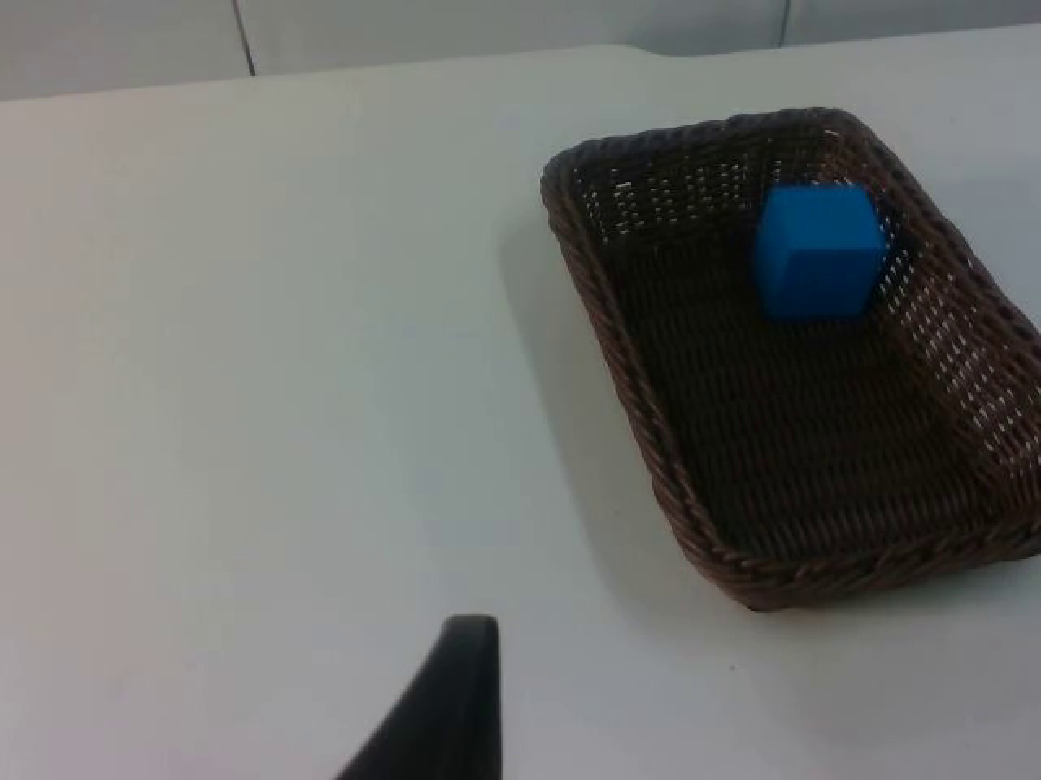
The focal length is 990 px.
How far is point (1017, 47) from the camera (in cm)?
74.1
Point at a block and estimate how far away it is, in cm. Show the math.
Position in the image: (817, 252)
Opposite edges: (821, 186), (821, 317)
Size in the image = 317 - 186 = 131 px
Real size ≈ 6.9 cm
Distance from the camera = focal length * real size / size in the image = 990 * 6.9 / 131 = 52.1 cm
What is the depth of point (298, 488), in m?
0.487
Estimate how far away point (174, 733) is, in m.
0.409
